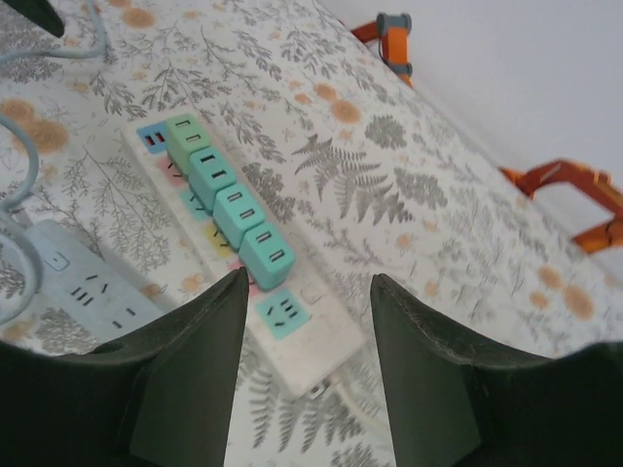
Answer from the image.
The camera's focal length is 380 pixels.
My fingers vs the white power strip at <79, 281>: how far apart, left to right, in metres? left by 0.178
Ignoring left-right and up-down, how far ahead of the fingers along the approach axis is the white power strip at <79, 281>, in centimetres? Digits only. 7.6
